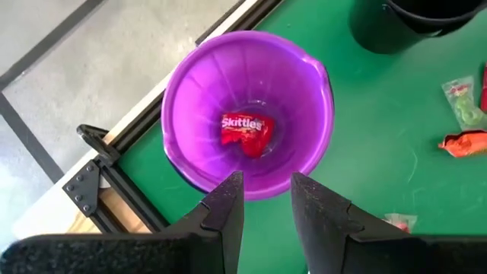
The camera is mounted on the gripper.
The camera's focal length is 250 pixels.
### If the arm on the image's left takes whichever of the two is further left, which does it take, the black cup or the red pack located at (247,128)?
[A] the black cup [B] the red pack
[B]

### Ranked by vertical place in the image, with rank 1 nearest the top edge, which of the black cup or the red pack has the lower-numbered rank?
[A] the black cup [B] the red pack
[A]

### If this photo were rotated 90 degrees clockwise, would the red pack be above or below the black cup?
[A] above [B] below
[A]

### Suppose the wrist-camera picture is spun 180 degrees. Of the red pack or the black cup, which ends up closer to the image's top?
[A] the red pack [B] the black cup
[A]

